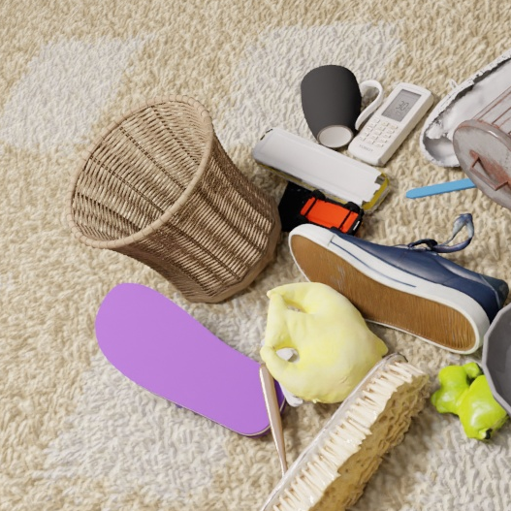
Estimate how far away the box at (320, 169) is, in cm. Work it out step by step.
Edge pixels: (255, 144), (384, 197)
True size parallel to the image plane ≈ 19.2 cm
Apparent size = √((384 − 255)² + (197 − 144)²) = 139 px
Focal length ≈ 890 px
Distance from the camera = focal length × true size ÷ apparent size = 890 × 19.2 ÷ 139 = 122.9 cm
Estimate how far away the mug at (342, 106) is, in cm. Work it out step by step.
Edge pixels: (337, 65), (337, 149)
True size parallel to the image plane ≈ 12.0 cm
Apparent size = 149 − 65 = 84 px
Distance from the camera = focal length × true size ÷ apparent size = 890 × 12.0 ÷ 84 = 127.1 cm
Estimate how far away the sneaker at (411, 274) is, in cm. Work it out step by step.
Edge pixels: (289, 245), (474, 233)
True size parallel to the image plane ≈ 22.4 cm
Apparent size = √((474 − 289)² + (245 − 233)²) = 185 px
Distance from the camera = focal length × true size ÷ apparent size = 890 × 22.4 ÷ 185 = 107.8 cm
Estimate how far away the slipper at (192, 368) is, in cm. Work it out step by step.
Edge pixels: (99, 306), (268, 428)
True size parallel to the image plane ≈ 26.0 cm
Apparent size = √((268 − 99)² + (428 − 306)²) = 208 px
Distance from the camera = focal length × true size ÷ apparent size = 890 × 26.0 ÷ 208 = 111.2 cm
